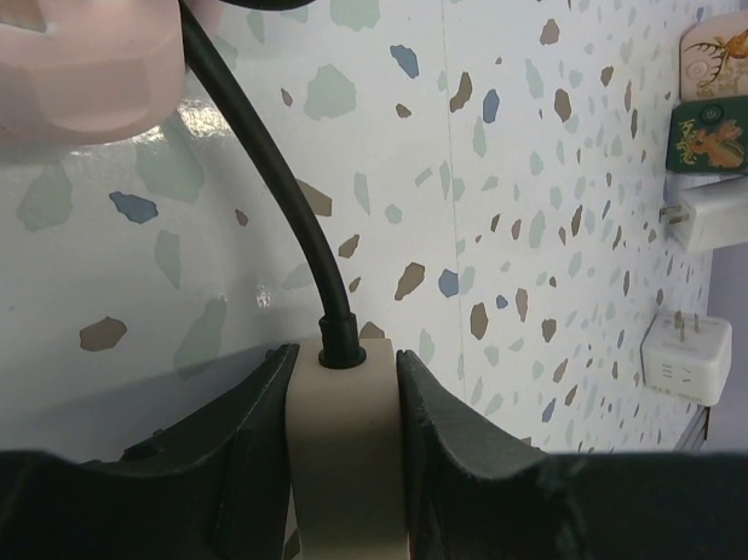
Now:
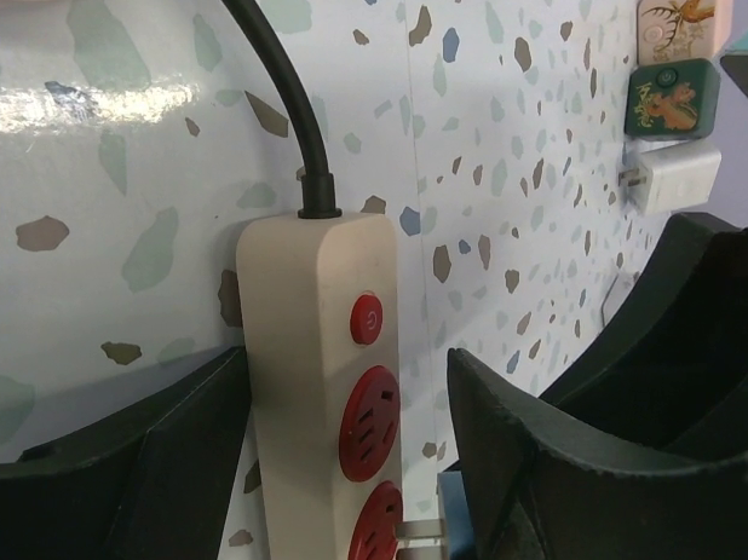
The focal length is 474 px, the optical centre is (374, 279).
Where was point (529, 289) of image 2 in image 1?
[566, 336]
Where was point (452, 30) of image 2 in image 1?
[492, 92]
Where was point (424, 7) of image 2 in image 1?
[465, 73]
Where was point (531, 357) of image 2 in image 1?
[568, 403]
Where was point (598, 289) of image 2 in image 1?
[637, 328]
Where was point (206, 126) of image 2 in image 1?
[254, 215]
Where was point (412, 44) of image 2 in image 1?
[452, 110]
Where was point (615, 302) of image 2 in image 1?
[654, 341]
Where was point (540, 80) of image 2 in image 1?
[580, 128]
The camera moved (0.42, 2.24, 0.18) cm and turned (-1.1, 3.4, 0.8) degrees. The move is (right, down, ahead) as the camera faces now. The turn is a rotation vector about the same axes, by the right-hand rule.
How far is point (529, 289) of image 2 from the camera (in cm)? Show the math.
Same point in image 1: (566, 336)
Lens distortion: small
Corrected for the turn = (566, 336) rotated by (1.1, -3.4, -0.8) degrees = (534, 323)
Disparity in y = 323 - 289 = 34 px
Pixels from centre = 323 - 279 = 44 px
Depth = (focal length × move down - pixels from centre × move ahead) / disparity = (474 × 2.24 - 44 × 0.18) / 34 = (1061.76 - 7.92) / 34 = 1053.84 / 34 = 31.0 cm
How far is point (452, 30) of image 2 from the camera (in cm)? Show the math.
Same point in image 1: (492, 92)
Lens distortion: small
Corrected for the turn = (492, 92) rotated by (1.1, -3.4, -0.8) degrees = (461, 82)
Disparity in y = 82 - 30 = 52 px
Pixels from centre = 82 - 279 = -197 px
Depth = (focal length × move down - pixels from centre × move ahead) / disparity = (474 × 2.24 - (-197) × 0.18) / 52 = (1061.76 - (-35.46)) / 52 = 1097.22 / 52 = 21.1 cm
